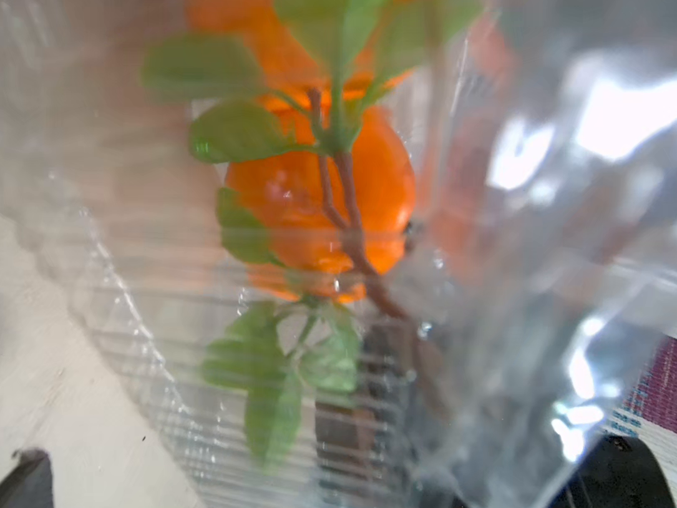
The camera's distance to point (45, 426) comes out to 13 cm.
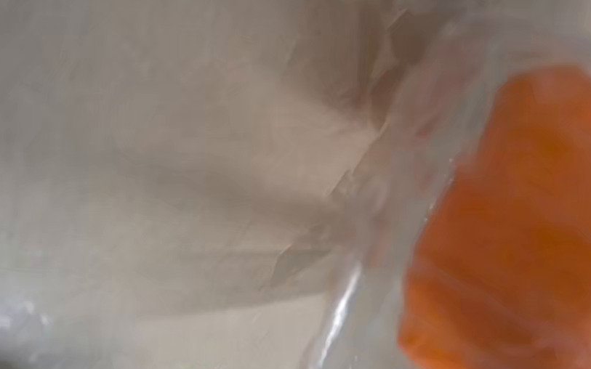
The camera's distance to point (296, 367) comes out to 17 cm.
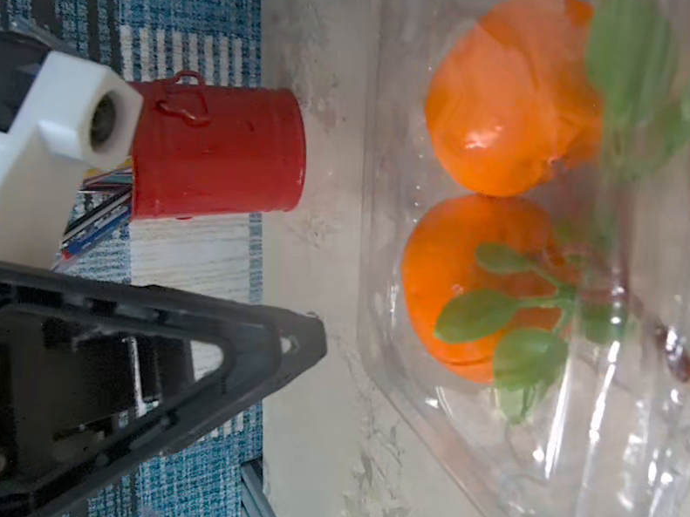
The camera's distance to point (77, 86) comes out to 22 cm.
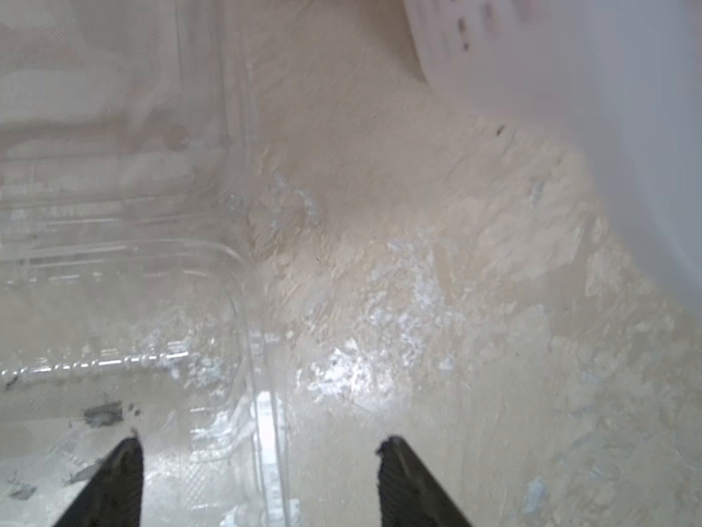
The camera's distance to point (266, 382) comes out to 16 cm.
